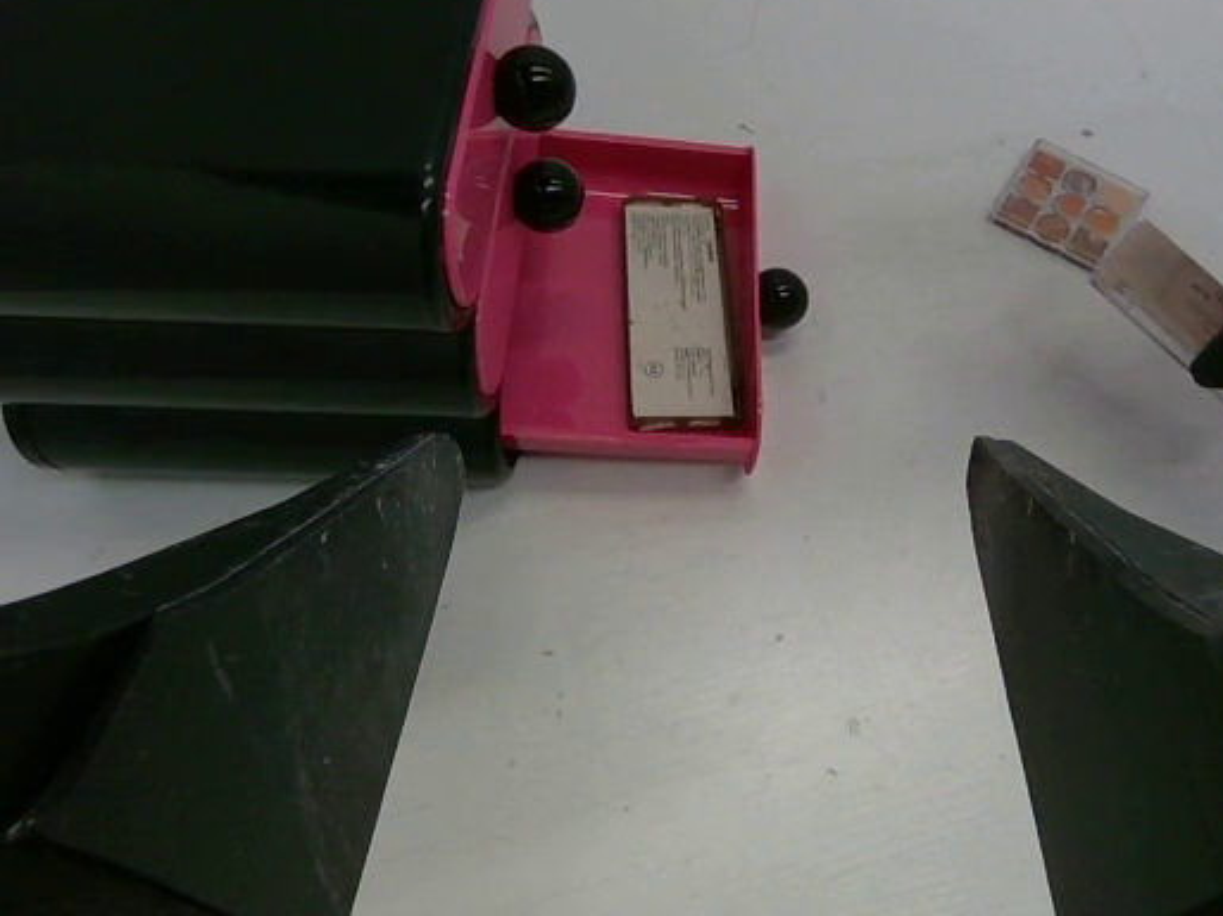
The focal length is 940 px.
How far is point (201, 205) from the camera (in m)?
0.268
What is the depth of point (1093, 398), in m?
0.463
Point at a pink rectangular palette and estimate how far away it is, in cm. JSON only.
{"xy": [1064, 203], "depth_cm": 52.2}
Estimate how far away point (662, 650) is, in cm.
38.3
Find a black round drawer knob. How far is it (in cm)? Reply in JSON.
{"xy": [531, 82], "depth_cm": 32.4}
